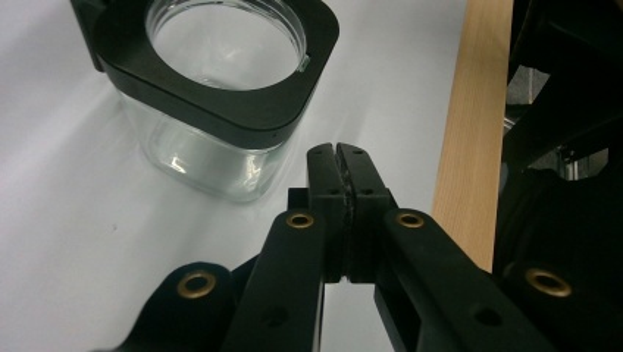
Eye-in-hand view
Operator: Along the viewing direction, how far away is the surface at x=550, y=18?
[A] 910 mm
[B] 408 mm
[C] 273 mm
[D] 609 mm
Robot: [C]
Operator: Not the pixel distance, the real one: how far is the surface at x=266, y=192 from the surface at x=422, y=22?
[A] 390 mm
[B] 226 mm
Robot: [B]
Operator: i need the depth for the surface at x=422, y=22
[A] 972 mm
[B] 292 mm
[C] 533 mm
Robot: [B]
Operator: Distance, the surface at x=199, y=150 to the surface at x=369, y=74?
[A] 142 mm
[B] 203 mm
Robot: [A]
Operator: How far away does the surface at x=263, y=33 sit from the point where this was shot?
[A] 235 mm
[B] 117 mm
Robot: [A]
Operator: Work out how far the surface at x=87, y=163 is from the camera's viewpoint.
[A] 327 mm
[B] 164 mm
Robot: [B]
Operator: how far apart the surface at x=263, y=33 and the surface at x=550, y=18
[A] 113 mm
[B] 246 mm
Robot: [B]
Operator: Please tell me whether the surface at x=369, y=74 or the surface at x=199, y=150 is farther from the camera.
[A] the surface at x=369, y=74
[B] the surface at x=199, y=150
Robot: [A]
